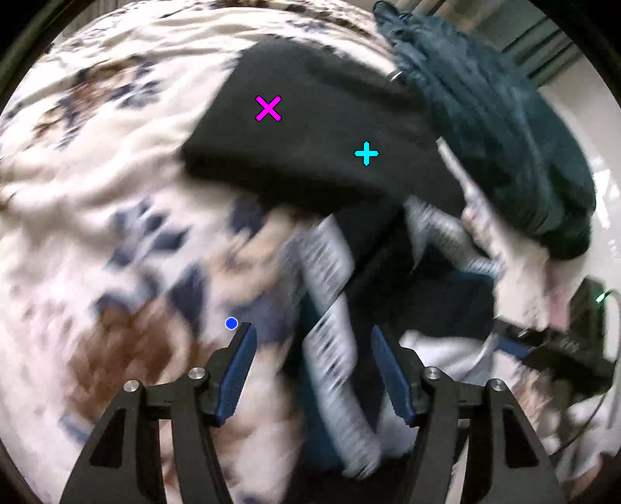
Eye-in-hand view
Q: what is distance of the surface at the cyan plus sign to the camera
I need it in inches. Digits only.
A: 8.2
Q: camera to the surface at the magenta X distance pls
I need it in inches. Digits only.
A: 7.0
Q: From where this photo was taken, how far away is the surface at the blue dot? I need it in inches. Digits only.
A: 5.8
